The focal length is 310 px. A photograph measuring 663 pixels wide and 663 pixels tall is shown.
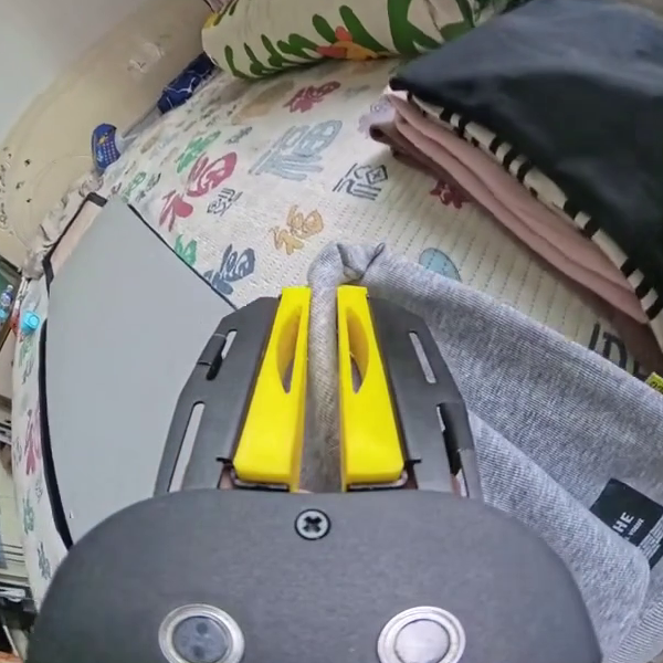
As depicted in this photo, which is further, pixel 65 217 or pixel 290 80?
pixel 65 217

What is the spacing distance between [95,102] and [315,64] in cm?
238.5

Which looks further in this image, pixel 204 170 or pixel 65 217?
pixel 65 217

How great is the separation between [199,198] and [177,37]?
277.1 centimetres

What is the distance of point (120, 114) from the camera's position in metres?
1.974

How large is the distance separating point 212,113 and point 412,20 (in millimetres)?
1170

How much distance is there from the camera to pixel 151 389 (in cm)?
56.0

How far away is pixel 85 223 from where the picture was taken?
1.538 metres

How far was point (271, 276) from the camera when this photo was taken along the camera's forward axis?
0.560m

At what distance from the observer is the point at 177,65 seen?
2017 mm

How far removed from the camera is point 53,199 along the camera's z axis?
1952 millimetres

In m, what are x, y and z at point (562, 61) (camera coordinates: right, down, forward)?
(0.289, -0.307, 0.216)

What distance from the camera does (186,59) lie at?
202.2 cm

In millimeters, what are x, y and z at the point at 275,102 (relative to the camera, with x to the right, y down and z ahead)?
(-210, -858, 955)

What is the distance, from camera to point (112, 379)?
646mm

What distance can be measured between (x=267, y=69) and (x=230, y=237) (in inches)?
41.44

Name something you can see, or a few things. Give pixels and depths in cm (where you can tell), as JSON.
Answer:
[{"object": "quilt", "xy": [273, 160], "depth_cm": 74.4}, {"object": "gray long sleeve", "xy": [549, 414]}]

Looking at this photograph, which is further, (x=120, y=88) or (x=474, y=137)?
(x=120, y=88)
